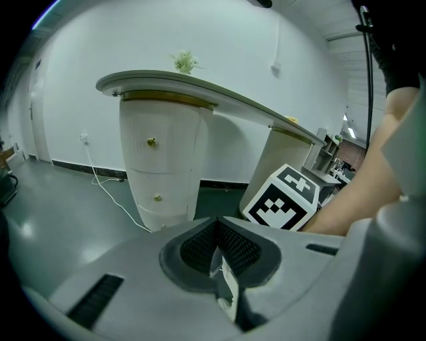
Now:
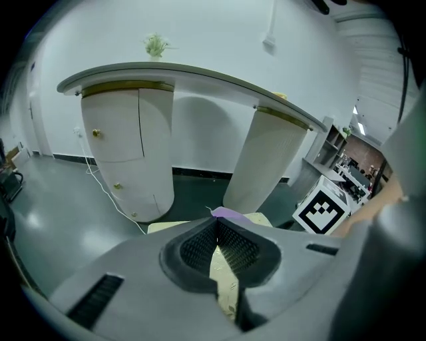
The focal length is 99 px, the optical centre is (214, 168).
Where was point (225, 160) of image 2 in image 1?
[237, 171]
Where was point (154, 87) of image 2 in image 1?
[206, 106]
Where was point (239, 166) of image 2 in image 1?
[255, 178]
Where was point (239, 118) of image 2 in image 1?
[252, 134]
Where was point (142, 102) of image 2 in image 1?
[200, 119]
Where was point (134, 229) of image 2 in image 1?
hidden
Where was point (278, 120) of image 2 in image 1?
[292, 140]
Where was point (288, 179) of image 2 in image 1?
hidden
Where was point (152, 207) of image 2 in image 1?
[181, 218]
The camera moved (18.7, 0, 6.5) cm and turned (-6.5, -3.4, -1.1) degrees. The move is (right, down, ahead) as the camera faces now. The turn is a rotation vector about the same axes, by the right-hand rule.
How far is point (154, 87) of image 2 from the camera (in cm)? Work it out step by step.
Same point in image 1: (206, 106)
Lens distortion: too large to triangulate
Depth by eye ≈ 22.8 cm
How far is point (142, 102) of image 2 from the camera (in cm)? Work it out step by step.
Same point in image 1: (200, 119)
Lens distortion: too large to triangulate
Depth by eye ≈ 22.5 cm
